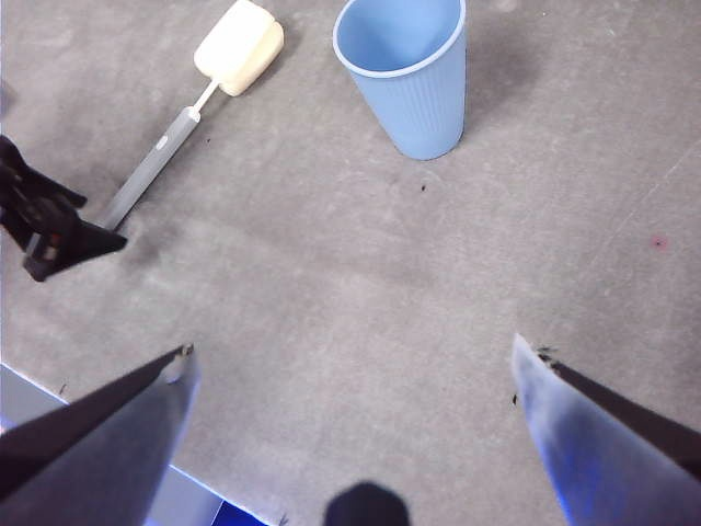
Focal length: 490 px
| pre-approach end effector alignment for the blue ribbed cup at (402, 48) | Right: 3 centimeters, then up: 9 centimeters |
